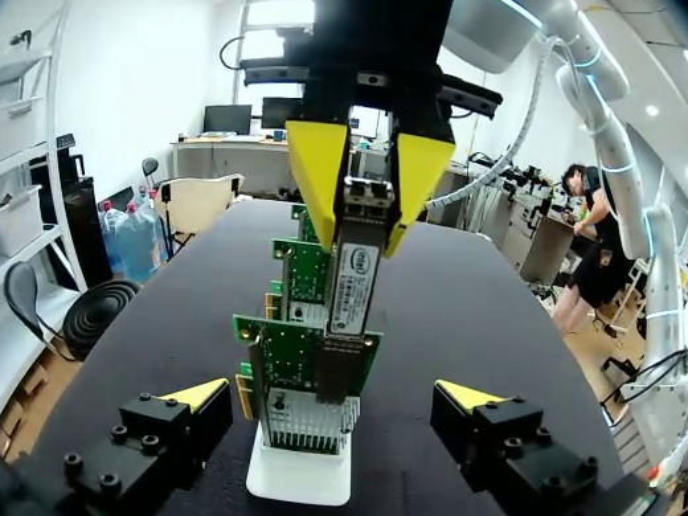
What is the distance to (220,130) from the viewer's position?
9.031 feet

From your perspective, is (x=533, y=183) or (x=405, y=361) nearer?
(x=405, y=361)

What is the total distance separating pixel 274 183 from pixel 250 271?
278.5cm

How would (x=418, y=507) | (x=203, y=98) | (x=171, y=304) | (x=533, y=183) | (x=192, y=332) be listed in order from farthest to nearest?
(x=203, y=98) → (x=533, y=183) → (x=171, y=304) → (x=192, y=332) → (x=418, y=507)

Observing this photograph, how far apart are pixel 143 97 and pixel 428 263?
8.674 ft

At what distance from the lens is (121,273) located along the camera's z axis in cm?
144.0

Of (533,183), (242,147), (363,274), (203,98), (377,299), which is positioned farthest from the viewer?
(203,98)

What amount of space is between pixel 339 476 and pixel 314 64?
0.927 ft

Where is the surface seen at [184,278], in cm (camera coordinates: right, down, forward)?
(-23.7, 2.7, 36.6)

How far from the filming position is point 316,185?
117 mm

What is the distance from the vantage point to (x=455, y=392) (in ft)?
0.303

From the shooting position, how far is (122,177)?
171.8 centimetres

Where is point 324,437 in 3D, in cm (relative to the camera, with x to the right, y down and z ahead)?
(-1.1, 11.1, 14.7)

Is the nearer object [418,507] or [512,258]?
[418,507]

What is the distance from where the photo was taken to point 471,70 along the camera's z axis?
2295mm

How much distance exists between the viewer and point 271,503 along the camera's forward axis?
0.459 feet

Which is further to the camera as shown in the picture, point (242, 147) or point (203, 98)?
point (203, 98)

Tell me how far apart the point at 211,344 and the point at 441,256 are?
1.525 ft

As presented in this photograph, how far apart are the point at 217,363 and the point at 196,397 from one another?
194 mm

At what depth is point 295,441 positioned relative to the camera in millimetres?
150

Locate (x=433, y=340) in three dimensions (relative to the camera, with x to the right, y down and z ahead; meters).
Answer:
(0.116, 0.104, 0.334)

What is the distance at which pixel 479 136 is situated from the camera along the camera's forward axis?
2643mm

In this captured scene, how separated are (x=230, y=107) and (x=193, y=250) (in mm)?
2962
